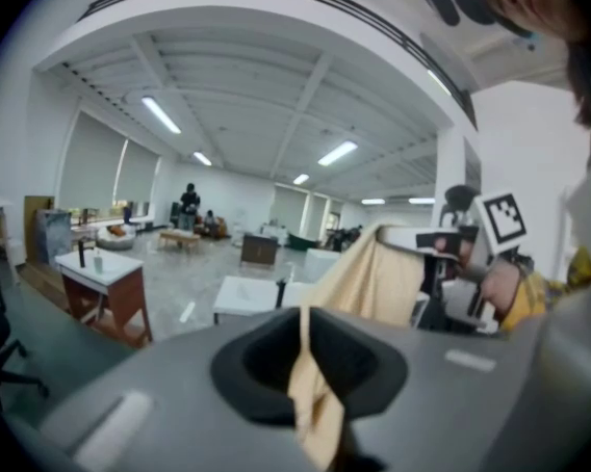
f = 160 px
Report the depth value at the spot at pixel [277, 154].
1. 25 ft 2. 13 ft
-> 2
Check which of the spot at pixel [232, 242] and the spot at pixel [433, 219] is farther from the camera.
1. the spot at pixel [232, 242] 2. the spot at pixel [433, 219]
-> 1
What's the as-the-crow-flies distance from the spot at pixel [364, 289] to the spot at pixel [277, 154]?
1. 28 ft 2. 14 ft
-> 2
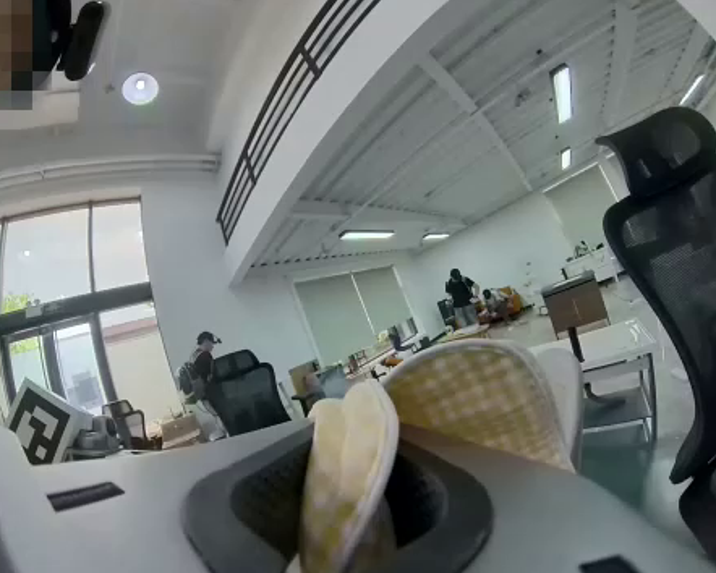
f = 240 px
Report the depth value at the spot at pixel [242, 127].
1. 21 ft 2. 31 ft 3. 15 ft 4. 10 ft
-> 4
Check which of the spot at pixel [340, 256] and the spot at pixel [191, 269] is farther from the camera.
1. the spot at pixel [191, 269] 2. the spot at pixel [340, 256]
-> 2
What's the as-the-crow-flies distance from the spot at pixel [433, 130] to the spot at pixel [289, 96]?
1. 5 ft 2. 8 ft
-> 1
